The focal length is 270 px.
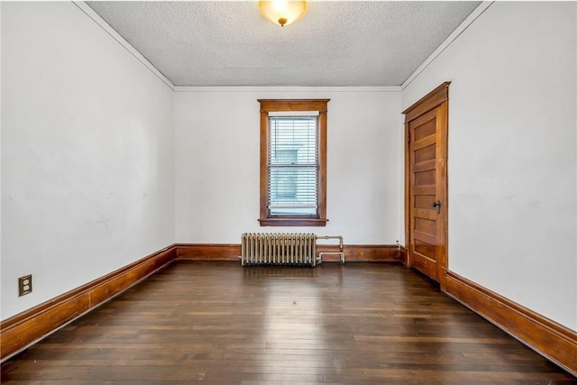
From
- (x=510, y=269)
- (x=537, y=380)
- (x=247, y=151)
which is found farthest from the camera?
(x=247, y=151)

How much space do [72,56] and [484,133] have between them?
3.71m

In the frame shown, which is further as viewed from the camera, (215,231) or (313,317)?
(215,231)

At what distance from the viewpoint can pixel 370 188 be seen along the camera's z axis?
4301 mm

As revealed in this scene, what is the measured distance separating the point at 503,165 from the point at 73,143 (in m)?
3.66

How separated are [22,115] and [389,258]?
14.8 feet

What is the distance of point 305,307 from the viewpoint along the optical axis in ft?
8.37

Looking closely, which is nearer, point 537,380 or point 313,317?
point 537,380

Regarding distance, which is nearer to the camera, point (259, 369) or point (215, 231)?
point (259, 369)

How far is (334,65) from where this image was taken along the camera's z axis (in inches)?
139

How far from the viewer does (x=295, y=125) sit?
4.33m

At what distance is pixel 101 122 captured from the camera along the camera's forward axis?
266cm

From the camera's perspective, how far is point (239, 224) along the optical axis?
14.2 ft

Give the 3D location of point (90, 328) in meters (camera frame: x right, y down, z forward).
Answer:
(-1.60, 1.10, 2.16)

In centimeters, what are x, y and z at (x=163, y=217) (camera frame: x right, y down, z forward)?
(-185, 37, 395)

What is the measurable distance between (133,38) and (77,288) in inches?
103

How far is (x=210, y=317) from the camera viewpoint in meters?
2.33

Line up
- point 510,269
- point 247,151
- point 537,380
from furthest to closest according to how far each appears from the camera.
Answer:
point 247,151 > point 510,269 > point 537,380

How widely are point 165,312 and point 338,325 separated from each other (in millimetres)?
1560

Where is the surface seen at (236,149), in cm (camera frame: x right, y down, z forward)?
(-84, -70, 432)

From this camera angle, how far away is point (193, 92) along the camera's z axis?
14.2 feet

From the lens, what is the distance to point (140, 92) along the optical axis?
3.35 meters

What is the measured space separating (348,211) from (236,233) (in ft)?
6.05
